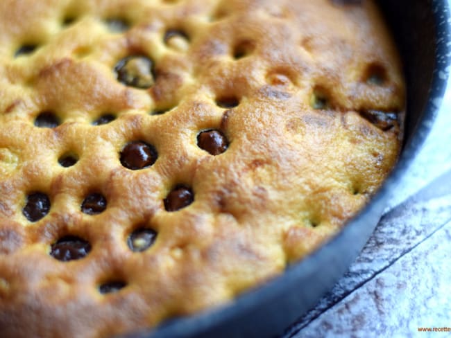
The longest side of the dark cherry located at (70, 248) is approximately 0.018 metres.
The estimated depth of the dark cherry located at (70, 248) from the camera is 0.380 metres.
